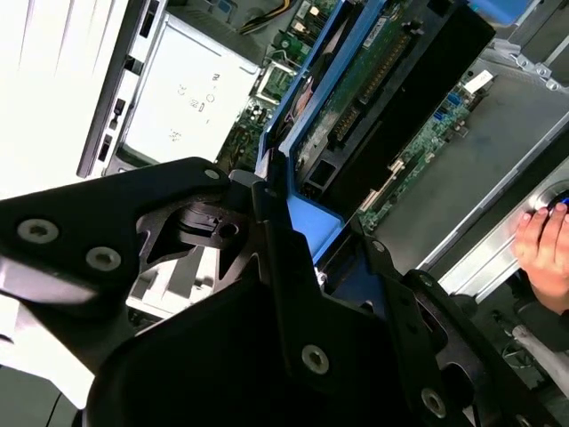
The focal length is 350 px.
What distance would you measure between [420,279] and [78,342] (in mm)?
103

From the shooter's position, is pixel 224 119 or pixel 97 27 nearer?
pixel 224 119

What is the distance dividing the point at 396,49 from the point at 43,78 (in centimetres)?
46.8

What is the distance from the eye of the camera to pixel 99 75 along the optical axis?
10.26 inches

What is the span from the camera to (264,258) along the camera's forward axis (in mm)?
88

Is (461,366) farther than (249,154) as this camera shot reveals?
No

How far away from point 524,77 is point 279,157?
1.057 feet

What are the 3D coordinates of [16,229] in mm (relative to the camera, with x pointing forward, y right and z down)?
(64, -49, 3)

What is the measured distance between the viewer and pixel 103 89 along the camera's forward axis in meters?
0.268

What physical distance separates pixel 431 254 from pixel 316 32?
26.7 cm

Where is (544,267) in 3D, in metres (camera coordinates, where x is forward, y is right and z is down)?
(0.497, 0.373, 0.079)

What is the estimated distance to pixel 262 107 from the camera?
42.5 centimetres

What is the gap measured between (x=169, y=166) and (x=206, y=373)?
6.0 centimetres

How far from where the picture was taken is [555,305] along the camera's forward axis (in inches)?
22.21

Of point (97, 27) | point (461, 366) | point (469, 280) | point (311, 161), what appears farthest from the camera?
point (469, 280)

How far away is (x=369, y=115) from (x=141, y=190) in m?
0.077

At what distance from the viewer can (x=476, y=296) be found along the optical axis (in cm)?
61.8

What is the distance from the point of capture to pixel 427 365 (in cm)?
8.0

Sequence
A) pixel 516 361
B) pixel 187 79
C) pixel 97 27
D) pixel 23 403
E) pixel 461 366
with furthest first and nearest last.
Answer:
pixel 516 361 → pixel 23 403 → pixel 97 27 → pixel 187 79 → pixel 461 366

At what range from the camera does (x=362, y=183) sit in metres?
0.129

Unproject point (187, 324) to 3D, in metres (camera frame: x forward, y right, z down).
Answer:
(0.068, -0.019, 0.022)

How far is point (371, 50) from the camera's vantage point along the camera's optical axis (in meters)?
0.124

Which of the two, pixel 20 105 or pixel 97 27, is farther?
pixel 20 105
